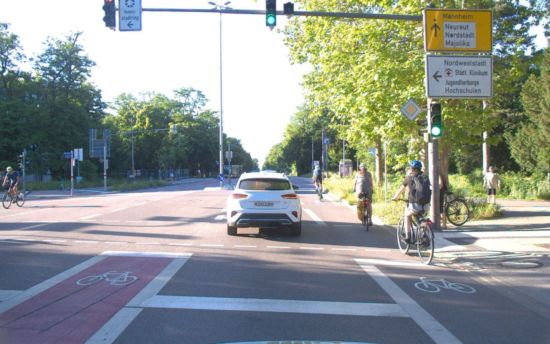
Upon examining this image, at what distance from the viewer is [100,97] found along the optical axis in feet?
228

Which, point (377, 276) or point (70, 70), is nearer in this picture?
point (377, 276)

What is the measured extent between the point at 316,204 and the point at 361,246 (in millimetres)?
11171

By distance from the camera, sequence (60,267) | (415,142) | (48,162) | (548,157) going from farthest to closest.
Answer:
(48,162), (548,157), (415,142), (60,267)

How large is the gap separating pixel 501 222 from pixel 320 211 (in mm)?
6556

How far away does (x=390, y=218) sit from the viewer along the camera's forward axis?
14279 millimetres

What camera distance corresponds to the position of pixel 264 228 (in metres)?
10.5

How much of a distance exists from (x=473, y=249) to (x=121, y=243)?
287 inches

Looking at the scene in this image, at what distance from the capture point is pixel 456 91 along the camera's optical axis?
1172 cm

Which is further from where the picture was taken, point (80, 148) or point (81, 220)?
point (80, 148)

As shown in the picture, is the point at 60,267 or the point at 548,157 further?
the point at 548,157

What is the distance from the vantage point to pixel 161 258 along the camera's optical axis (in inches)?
325

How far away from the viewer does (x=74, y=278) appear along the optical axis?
6710 millimetres

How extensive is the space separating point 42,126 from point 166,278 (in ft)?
165

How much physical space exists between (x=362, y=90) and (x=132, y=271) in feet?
29.7

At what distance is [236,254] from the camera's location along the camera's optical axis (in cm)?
868

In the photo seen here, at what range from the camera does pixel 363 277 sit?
6904 mm

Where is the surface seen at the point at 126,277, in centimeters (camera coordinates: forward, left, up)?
(674, 223, -150)

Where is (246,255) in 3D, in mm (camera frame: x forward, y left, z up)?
(8523, 605, -1519)

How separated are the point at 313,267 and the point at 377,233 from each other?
473cm

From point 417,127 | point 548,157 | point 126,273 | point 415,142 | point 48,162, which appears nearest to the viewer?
point 126,273

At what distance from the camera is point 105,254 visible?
28.2 feet

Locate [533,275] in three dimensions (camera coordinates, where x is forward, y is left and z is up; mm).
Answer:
(6921, -3795, -1514)
